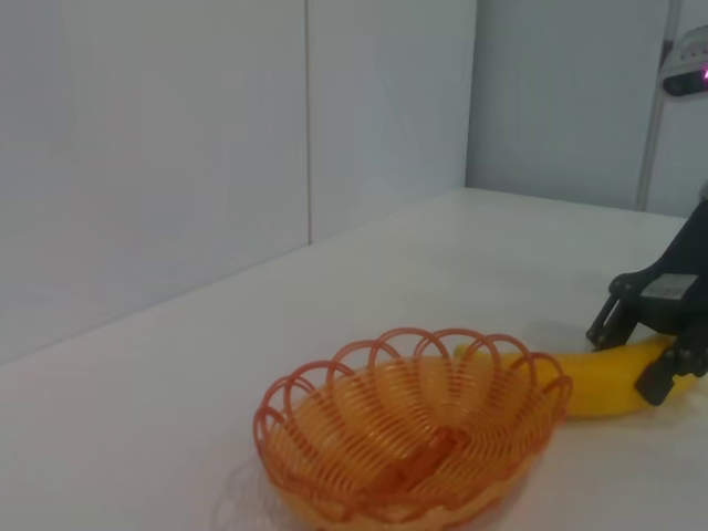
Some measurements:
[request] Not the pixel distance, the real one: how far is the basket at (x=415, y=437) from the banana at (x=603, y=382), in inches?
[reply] 5 in
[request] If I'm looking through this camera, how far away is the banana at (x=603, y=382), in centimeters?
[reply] 41 cm
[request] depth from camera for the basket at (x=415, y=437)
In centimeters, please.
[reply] 38 cm
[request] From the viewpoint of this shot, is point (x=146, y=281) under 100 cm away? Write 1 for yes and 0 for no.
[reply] 1
